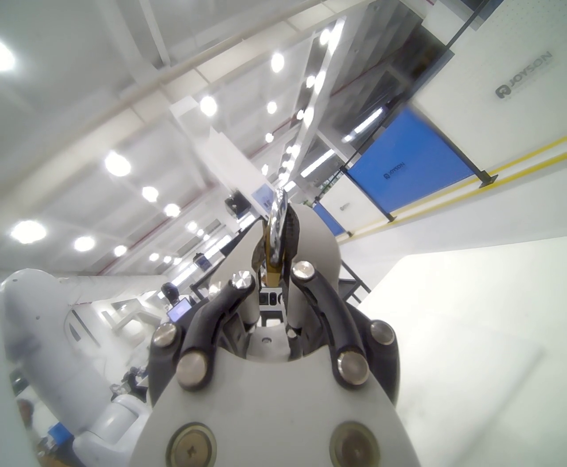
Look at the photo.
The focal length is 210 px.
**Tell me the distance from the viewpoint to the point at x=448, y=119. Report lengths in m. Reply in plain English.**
The distance from the camera to the point at x=448, y=119 is 1.797 meters.

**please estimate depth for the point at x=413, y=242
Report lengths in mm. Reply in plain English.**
The point at x=413, y=242 is at a depth of 2210 millimeters.

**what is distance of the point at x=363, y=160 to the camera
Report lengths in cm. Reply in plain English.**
The point at x=363, y=160 is at a depth of 288.1 centimeters.

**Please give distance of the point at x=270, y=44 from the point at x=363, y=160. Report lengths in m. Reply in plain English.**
The point at x=270, y=44 and the point at x=363, y=160 are 1.799 meters apart.

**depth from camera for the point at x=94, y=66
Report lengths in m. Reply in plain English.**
Looking through the camera, the point at x=94, y=66 is about 1.727 meters away.

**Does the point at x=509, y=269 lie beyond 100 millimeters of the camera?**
Yes

